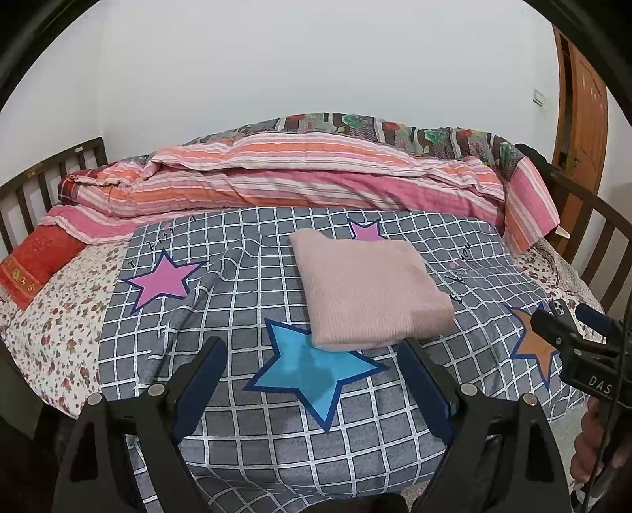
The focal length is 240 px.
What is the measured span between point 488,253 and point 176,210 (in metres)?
0.868

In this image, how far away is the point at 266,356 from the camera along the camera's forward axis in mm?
296

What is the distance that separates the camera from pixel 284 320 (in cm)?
34.2

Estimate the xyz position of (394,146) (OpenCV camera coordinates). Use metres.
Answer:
(0.252, -0.393, 0.641)

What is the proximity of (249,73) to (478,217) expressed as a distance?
872 mm

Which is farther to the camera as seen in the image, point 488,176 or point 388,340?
point 488,176

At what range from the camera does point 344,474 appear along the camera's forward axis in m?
0.206

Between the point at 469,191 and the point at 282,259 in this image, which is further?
the point at 469,191

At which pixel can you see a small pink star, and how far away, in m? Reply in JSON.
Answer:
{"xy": [369, 231], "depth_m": 0.561}

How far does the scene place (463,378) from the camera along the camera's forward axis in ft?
0.876

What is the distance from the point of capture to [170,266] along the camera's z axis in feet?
1.447

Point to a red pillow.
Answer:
[36, 264]

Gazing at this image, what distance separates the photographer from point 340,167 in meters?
0.559

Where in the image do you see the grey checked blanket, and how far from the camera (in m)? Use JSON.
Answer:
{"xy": [245, 434], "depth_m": 0.231}

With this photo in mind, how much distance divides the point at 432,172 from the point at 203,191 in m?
0.630

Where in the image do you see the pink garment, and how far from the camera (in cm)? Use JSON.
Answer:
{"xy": [371, 288], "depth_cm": 33.8}

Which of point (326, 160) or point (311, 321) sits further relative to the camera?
point (326, 160)

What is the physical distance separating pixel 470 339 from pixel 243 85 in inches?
36.72

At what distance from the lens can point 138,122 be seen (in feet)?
2.235

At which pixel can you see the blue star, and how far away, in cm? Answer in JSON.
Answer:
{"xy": [312, 375], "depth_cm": 27.9}

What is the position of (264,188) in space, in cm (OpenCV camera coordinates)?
(-12.2, -21.7, 58.0)

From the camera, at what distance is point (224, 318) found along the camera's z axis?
341mm
